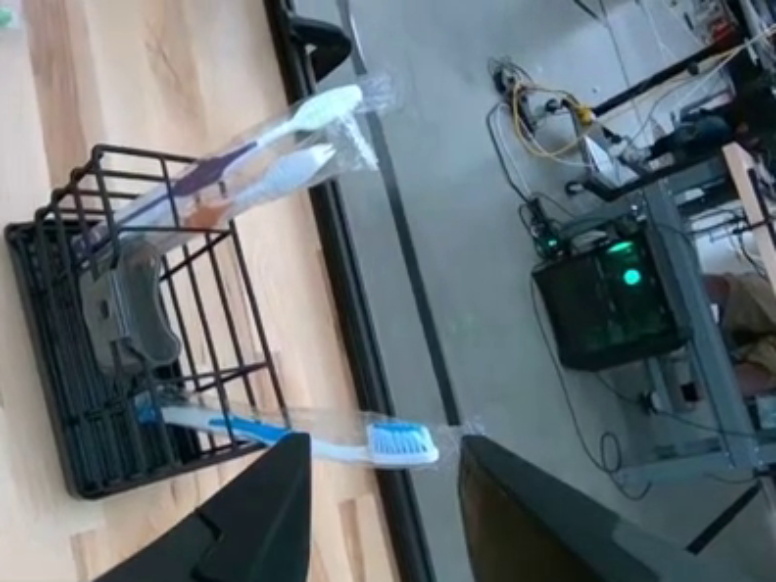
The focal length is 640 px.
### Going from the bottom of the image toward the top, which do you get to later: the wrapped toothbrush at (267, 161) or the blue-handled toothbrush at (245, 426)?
the wrapped toothbrush

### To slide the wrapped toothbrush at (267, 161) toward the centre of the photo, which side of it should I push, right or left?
left

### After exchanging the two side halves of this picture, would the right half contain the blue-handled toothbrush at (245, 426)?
yes

